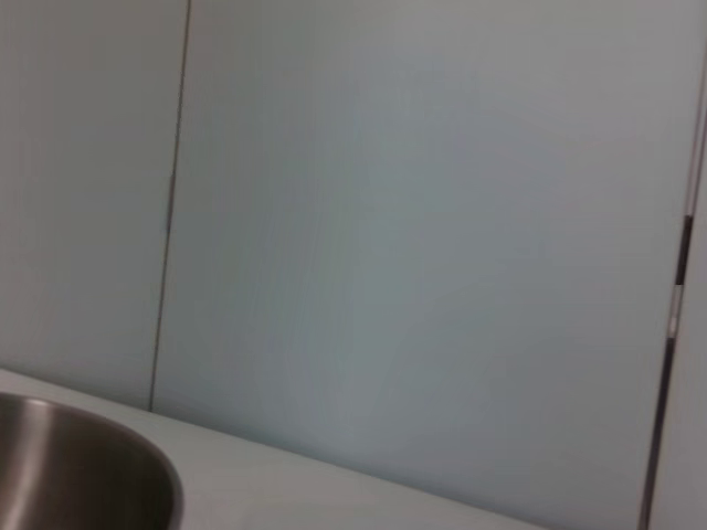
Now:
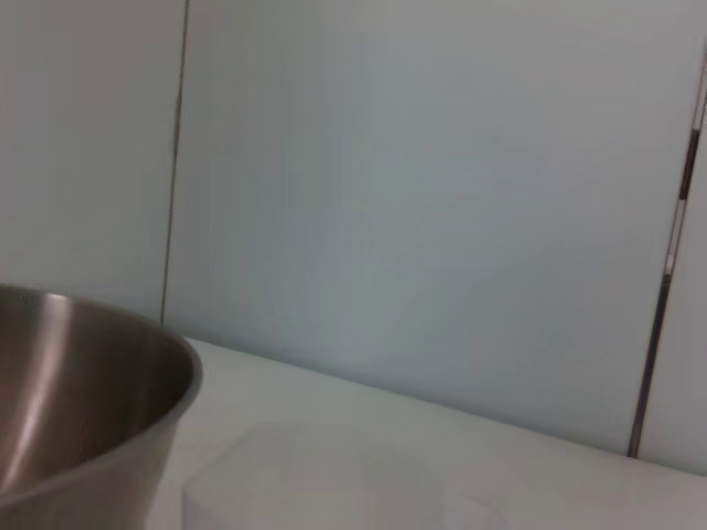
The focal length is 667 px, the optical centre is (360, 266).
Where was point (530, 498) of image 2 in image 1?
out of view
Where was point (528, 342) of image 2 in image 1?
[528, 428]
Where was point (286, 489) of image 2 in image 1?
out of view
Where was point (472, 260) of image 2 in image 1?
[468, 341]
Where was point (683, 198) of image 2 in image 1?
[679, 283]
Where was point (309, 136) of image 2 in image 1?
[303, 215]
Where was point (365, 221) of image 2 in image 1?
[359, 300]
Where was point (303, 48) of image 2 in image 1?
[297, 129]
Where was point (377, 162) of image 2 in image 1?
[371, 242]
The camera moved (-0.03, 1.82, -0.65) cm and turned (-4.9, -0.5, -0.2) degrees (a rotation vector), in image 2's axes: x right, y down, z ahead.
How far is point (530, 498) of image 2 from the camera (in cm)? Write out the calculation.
Match in image 1: out of view, so can't triangulate
Depth: about 37.1 cm
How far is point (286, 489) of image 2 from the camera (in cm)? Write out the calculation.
Match in image 1: out of view, so can't triangulate
Depth: about 34.2 cm
